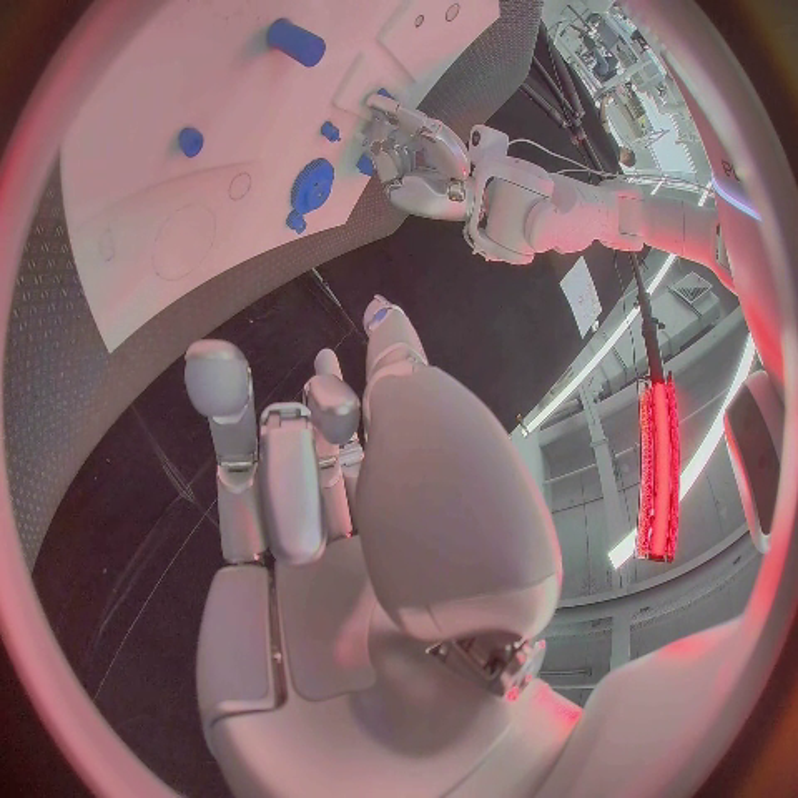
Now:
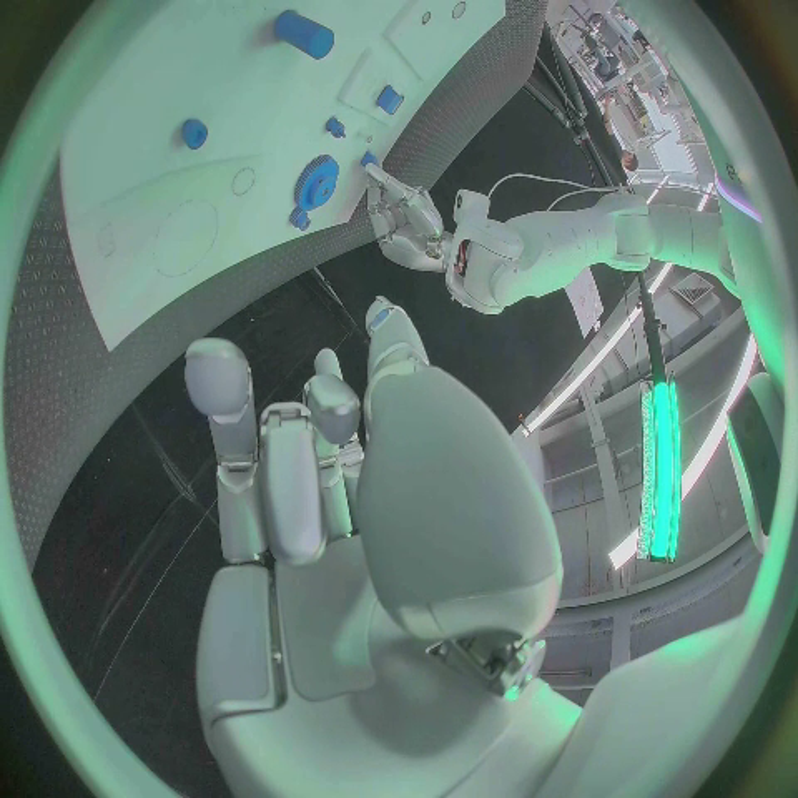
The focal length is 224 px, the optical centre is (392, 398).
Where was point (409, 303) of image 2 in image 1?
[407, 303]
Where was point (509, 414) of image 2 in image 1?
[508, 414]
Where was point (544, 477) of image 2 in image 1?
[543, 477]
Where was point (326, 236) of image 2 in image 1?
[323, 238]
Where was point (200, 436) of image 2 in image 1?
[199, 437]
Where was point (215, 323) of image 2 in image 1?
[214, 324]
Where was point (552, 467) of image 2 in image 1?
[551, 468]
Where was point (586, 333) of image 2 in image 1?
[584, 333]
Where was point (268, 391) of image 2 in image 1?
[268, 391]
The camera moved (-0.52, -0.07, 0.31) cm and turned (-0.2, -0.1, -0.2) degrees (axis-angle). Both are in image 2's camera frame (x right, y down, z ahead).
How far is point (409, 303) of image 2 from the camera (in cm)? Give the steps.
Same point in image 1: (407, 303)
Lens distortion: too large to triangulate
Estimated depth ≈ 97.6 cm
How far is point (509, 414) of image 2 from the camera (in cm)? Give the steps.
Same point in image 1: (508, 414)
Lens distortion: too large to triangulate
Estimated depth ≈ 112.1 cm
